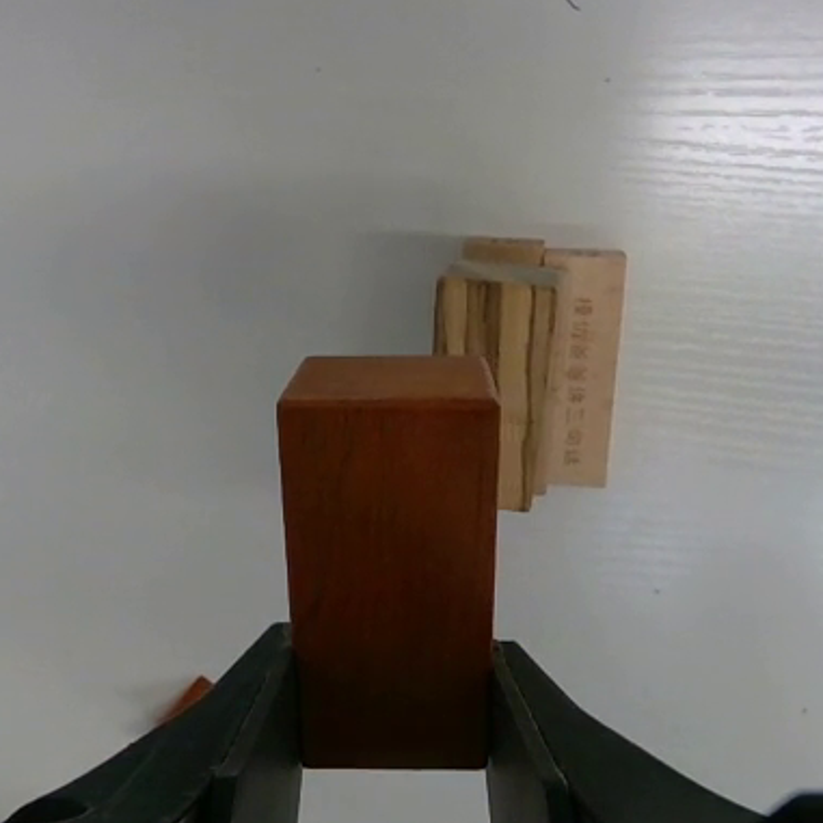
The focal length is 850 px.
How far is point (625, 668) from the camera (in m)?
0.328
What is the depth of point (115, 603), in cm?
36.2
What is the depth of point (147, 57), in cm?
26.6
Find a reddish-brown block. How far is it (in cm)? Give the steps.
Position in the image: (387, 439)
Opposite edges: (288, 562), (493, 562)
Size in the image = 493 − 288 = 205 px
True size ≈ 2.9 cm
Depth = focal length × true size / size in the image = 850 × 2.9 / 205 = 12.0 cm
